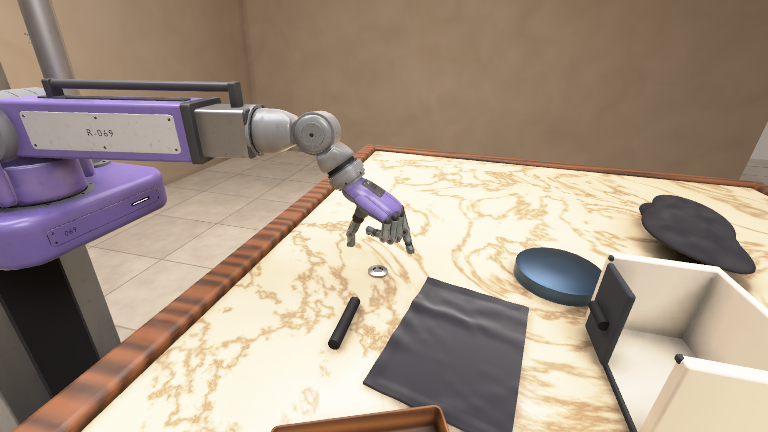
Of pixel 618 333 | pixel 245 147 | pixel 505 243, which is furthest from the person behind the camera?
pixel 505 243

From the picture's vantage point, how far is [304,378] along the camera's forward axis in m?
0.450

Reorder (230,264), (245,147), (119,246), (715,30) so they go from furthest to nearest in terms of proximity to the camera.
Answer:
(715,30)
(119,246)
(230,264)
(245,147)

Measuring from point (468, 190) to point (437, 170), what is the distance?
211 millimetres

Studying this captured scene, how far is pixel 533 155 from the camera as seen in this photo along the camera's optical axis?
12.159 feet

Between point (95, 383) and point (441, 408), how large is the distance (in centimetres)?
41.3

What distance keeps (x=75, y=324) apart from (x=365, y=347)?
0.864 metres

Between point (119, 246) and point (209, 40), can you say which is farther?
point (209, 40)

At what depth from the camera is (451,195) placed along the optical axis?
3.481 ft

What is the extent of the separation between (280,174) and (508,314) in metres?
3.238

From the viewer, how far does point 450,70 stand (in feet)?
11.679

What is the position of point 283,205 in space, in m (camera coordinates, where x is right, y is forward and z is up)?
(-0.809, 2.815, 0.085)

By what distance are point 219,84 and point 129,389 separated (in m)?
0.438

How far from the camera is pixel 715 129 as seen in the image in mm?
3246

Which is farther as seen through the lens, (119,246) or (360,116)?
(360,116)

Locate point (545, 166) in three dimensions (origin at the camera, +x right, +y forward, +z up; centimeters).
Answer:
(63.9, 138.4, 19.6)

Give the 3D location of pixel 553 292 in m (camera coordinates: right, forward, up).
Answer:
(0.293, 0.605, -0.132)

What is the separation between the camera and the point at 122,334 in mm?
1507

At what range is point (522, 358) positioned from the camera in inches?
19.19

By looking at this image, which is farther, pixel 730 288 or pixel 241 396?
pixel 730 288

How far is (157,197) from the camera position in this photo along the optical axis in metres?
0.805

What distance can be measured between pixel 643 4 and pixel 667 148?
4.374 feet

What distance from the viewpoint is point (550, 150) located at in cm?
364.8
